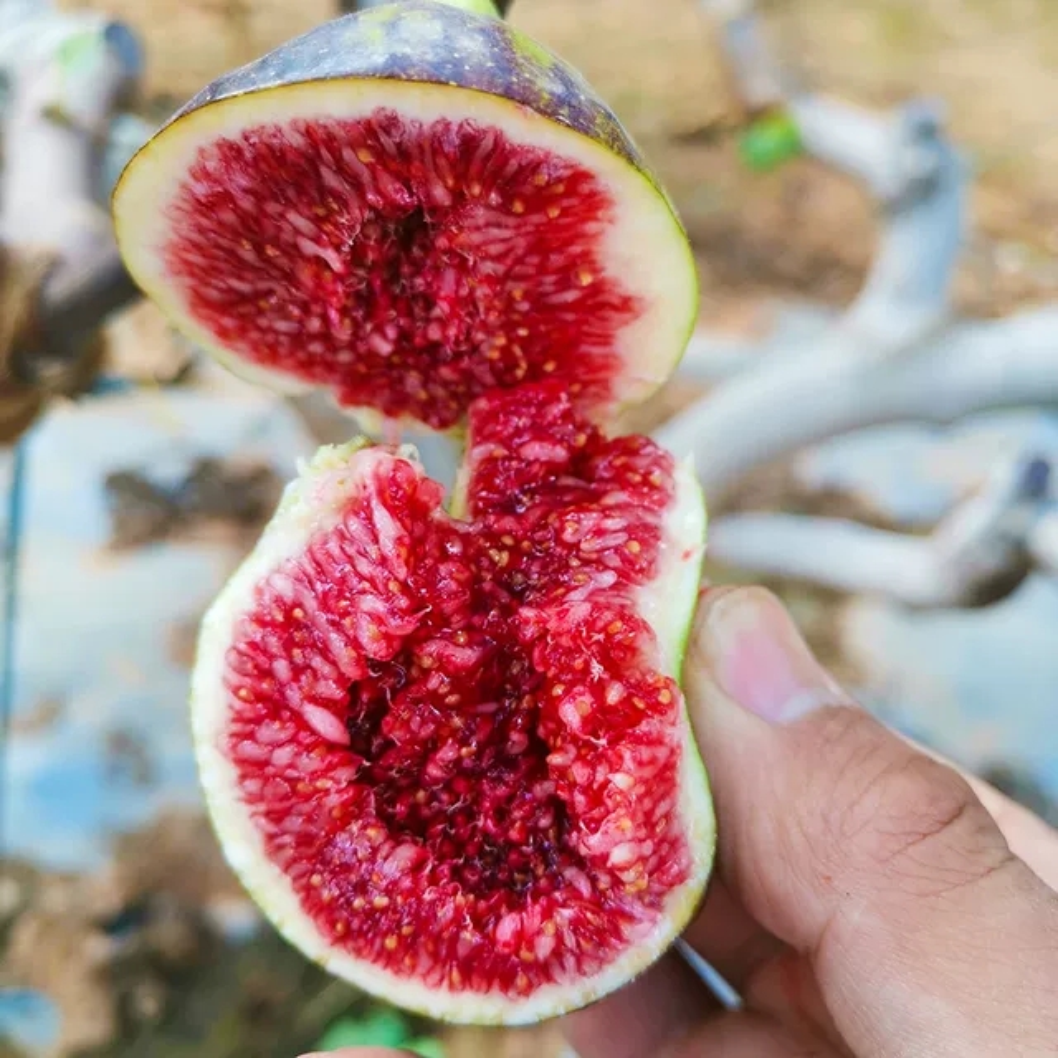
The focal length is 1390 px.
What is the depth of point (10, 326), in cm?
17.7
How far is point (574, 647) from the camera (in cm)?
12.7
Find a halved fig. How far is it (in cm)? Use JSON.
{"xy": [467, 716], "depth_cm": 13.1}
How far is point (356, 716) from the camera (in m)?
0.129
